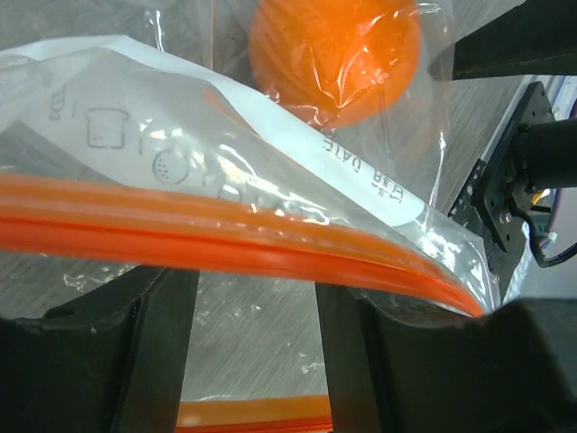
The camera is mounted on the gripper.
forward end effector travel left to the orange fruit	6.6cm
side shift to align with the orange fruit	right by 3.2cm
